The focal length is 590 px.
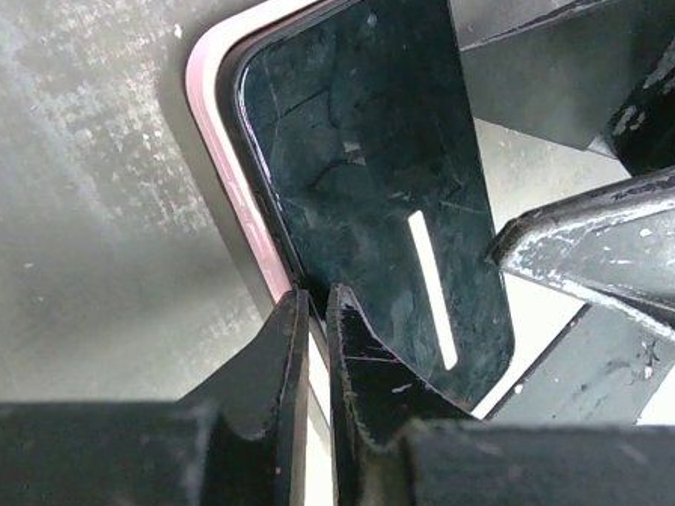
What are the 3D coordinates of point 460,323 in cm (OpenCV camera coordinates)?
(3.8, 2.2, 18.7)

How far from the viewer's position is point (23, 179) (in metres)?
0.111

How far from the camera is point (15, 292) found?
11.6 centimetres

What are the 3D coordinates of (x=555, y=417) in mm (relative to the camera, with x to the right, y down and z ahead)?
(13, 10, 35)

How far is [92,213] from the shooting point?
0.122m

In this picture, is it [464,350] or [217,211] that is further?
[464,350]

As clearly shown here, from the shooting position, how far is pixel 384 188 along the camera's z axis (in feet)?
0.493

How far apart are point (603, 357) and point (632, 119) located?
163 millimetres

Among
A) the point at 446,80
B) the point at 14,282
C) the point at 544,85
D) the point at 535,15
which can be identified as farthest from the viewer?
the point at 535,15

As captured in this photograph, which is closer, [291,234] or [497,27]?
[291,234]

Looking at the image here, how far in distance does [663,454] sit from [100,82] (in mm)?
115

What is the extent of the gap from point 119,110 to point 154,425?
101 mm

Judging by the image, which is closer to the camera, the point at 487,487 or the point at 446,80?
the point at 487,487

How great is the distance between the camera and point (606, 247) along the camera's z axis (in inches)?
4.71

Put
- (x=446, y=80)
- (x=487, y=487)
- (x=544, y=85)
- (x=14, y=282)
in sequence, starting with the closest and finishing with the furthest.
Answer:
(x=487, y=487) < (x=14, y=282) < (x=446, y=80) < (x=544, y=85)

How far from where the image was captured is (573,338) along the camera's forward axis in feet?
0.954

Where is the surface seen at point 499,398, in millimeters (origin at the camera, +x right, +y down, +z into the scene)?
(70, 63, 260)

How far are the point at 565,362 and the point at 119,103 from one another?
0.246 m

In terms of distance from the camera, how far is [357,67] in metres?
0.135

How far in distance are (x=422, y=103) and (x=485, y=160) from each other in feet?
0.213

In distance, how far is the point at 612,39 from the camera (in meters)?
0.172

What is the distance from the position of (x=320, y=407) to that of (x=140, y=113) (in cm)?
9.5

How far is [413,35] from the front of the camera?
14.4 centimetres
